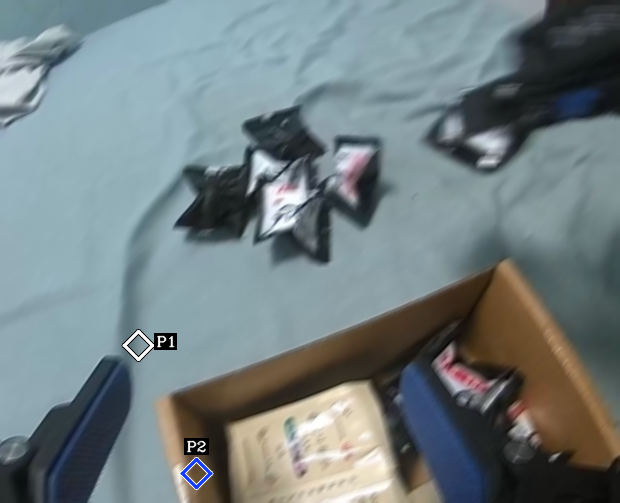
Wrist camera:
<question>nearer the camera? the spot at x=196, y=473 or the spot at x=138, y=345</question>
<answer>The spot at x=196, y=473.</answer>
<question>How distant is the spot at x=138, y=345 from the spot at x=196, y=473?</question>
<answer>136 millimeters.</answer>
